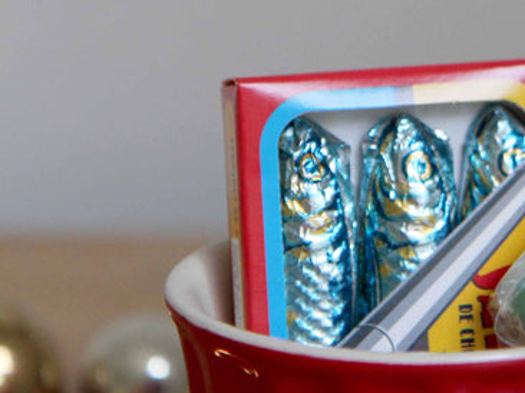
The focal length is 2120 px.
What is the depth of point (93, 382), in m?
0.529
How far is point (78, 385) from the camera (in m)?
0.536
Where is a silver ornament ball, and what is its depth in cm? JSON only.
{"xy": [136, 385], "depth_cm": 52.6}
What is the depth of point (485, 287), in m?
0.401
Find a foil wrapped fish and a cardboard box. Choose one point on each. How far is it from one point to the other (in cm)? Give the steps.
Foil wrapped fish: at (317, 234), depth: about 40.1 cm
Cardboard box: at (353, 125), depth: about 40.8 cm
Difference across the image: about 2.1 cm
Depth difference = 40.8 - 40.1 = 0.7 cm
Distance = sqrt(difference across the image^2 + depth difference^2) = sqrt(2.1^2 + 0.7^2) = 2.2 cm
